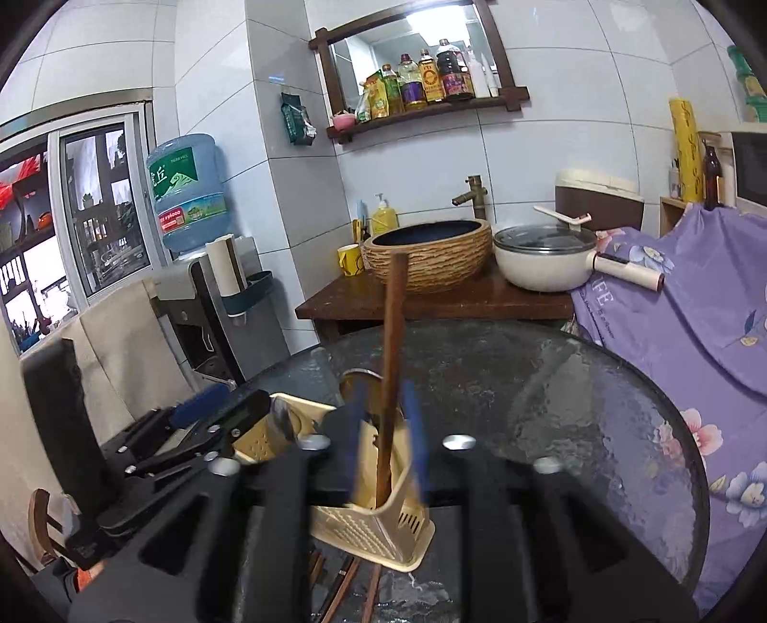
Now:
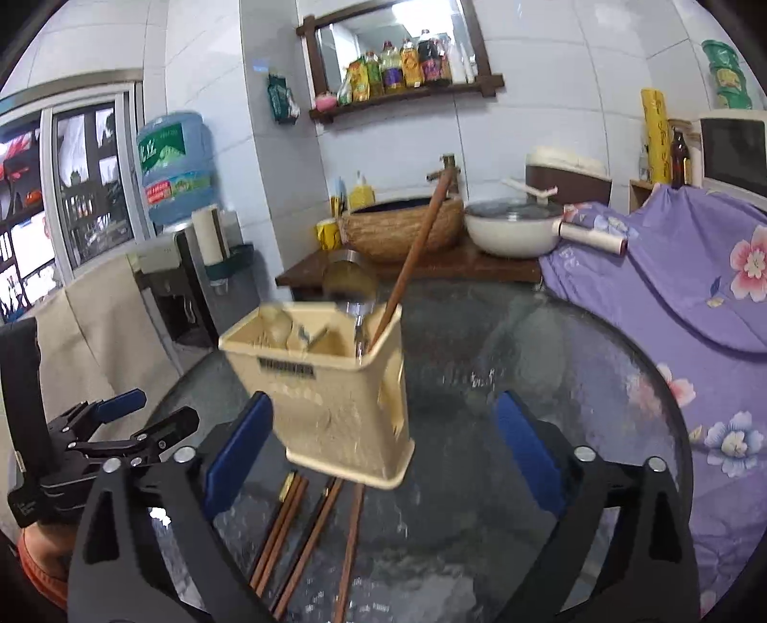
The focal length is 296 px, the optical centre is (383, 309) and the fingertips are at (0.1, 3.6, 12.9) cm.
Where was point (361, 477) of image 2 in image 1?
[379, 560]
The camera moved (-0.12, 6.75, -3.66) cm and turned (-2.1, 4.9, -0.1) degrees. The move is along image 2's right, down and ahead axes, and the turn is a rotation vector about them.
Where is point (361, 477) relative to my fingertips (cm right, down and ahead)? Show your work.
In image 1: (379, 560)
Lens distortion: too large to triangulate
Depth by eye ~ 24.7 cm
Right of the camera ~ -2.1 cm
Down from the camera ~ 15.9 cm
Offset = (right, down, depth) - fingertips = (-2.1, 15.9, 24.7) - (0.1, 3.6, 12.9) = (-2.2, 12.3, 11.8) cm
If I closed now, would that point be between the fingertips? no
